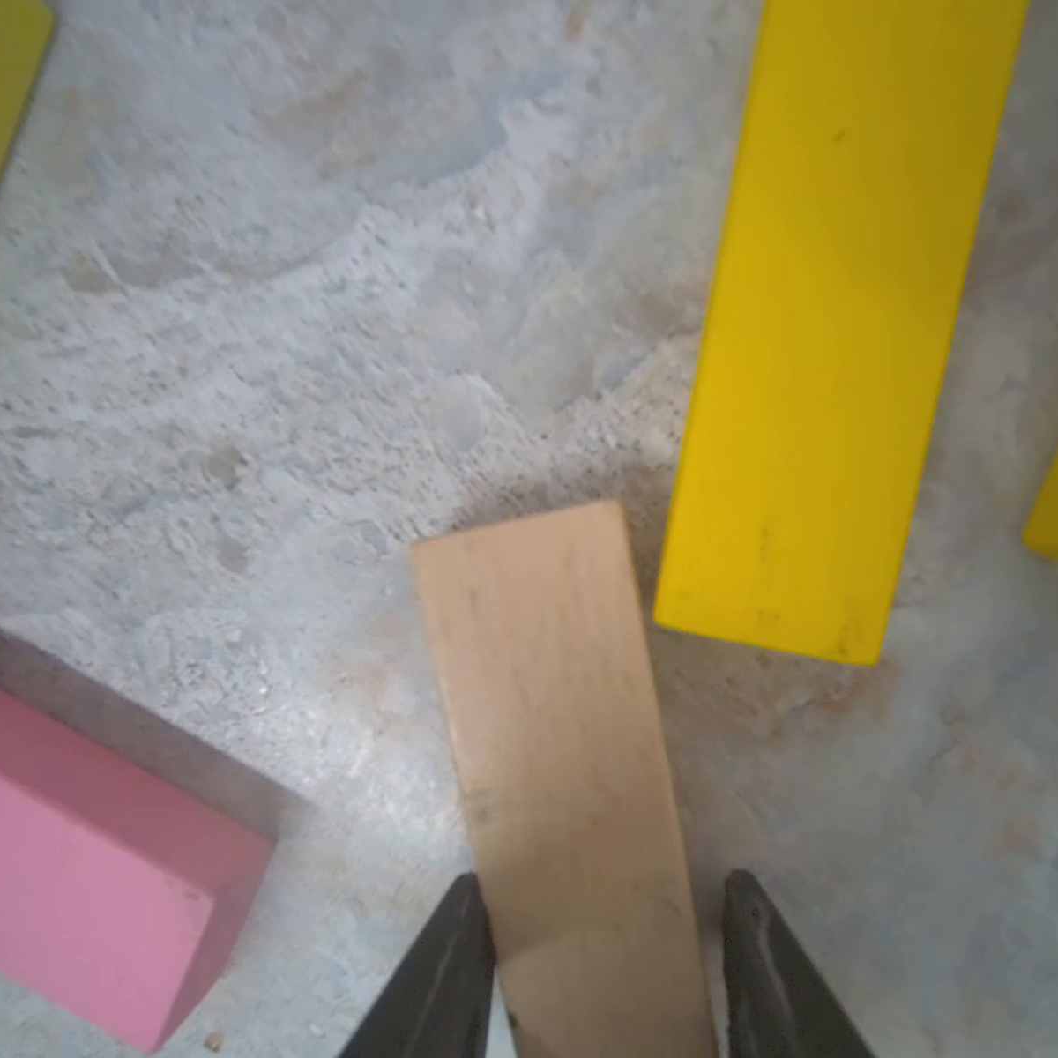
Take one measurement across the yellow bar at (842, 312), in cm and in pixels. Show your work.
Actual span ≈ 3.0 cm
Opposite edges: (714, 287), (950, 334)
Apparent span = √((950 - 714)² + (334 - 287)²) = 241 px
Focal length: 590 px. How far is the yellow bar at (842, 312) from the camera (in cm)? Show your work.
Distance = focal length × actual span / apparent span = 590 × 3.0 / 241 = 7.3 cm
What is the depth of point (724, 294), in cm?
7.5
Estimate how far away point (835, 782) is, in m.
0.095
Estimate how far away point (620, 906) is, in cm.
8.2
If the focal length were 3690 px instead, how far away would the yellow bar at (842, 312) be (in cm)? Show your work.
Distance = focal length × actual span / apparent span = 3690 × 3.0 / 241 = 45.9 cm
